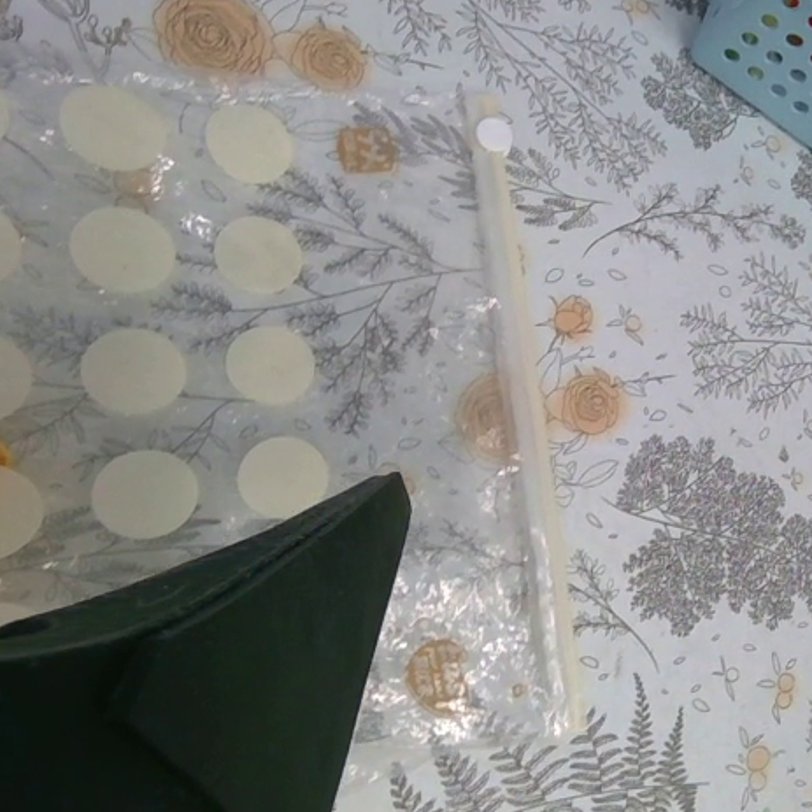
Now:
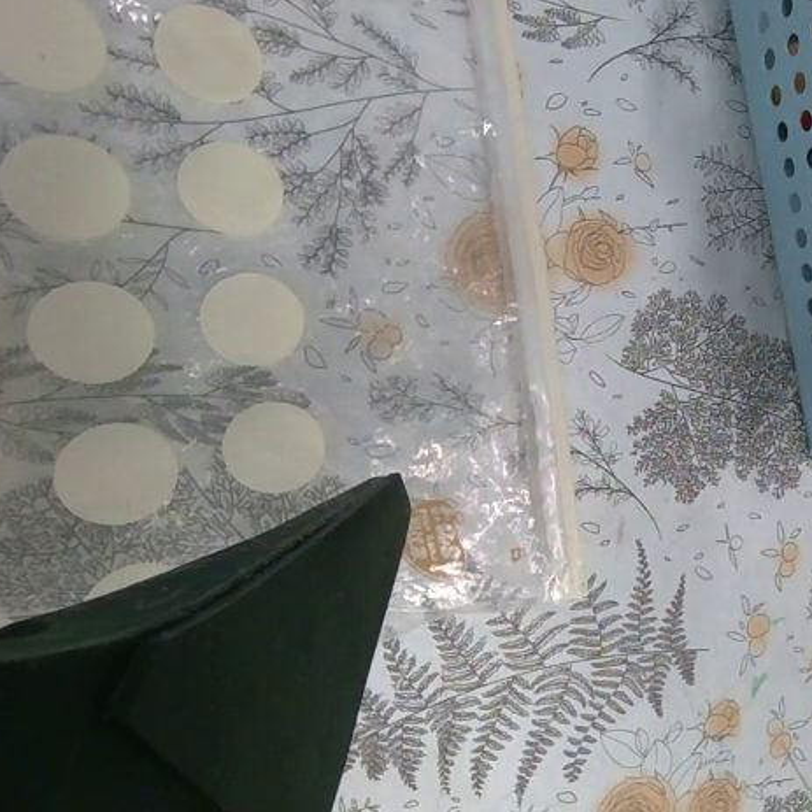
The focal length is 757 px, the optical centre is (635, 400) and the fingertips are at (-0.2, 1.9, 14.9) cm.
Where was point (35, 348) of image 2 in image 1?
[96, 508]
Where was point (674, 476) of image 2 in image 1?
[669, 610]
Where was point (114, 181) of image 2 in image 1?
[173, 363]
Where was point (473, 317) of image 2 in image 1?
[479, 468]
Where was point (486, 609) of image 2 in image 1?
[489, 744]
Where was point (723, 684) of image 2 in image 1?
out of view
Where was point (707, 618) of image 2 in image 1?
[706, 751]
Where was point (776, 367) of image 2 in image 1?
[764, 503]
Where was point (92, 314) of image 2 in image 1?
[146, 477]
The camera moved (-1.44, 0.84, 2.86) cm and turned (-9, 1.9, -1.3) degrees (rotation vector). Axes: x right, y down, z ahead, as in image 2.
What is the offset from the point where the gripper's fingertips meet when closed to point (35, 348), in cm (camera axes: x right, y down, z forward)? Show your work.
In image 1: (96, 508)
Lens distortion: too large to triangulate
Depth by eye: about 21.1 cm
Right of the camera: about -17.0 cm
Down from the camera: about -1.5 cm
From the fingertips = (right, down, depth) - fingertips = (-17.0, -1.5, 21.1) - (-0.2, 1.9, 14.9) = (-16.8, -3.4, 6.2) cm
Would closing now pinch that exact spot? no
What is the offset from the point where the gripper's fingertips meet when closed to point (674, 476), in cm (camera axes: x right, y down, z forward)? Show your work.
In image 1: (669, 610)
Lens distortion: small
With the camera's turn undone = (669, 610) rotated by (9, -1.9, 1.3) degrees = (640, 487)
Shift in x = 640 - 674 = -34 px
Pixels from centre = 640 - 635 = 5 px
Depth = (focal length * move right - pixels from centre * move ahead) / shift = (757 * (-1.44) - 5 * 2.86) / (-34) = (-1090.08 - 14.3) / (-34) = -1104.38 / (-34) = 32.5 cm
Right of the camera = (x - centre x) * depth / focal length = (674 - 635) * 32.5 / 757 = 1.7 cm
Down from the camera = (y - centre y) * depth / focal length = (476 - 400) * 32.5 / 757 = 3.3 cm
From the fingertips = (right, down, depth) - fingertips = (1.7, 3.3, 32.5) - (-0.2, 1.9, 14.9) = (1.9, 1.4, 17.6) cm
Would closing now pinch that exact spot? no
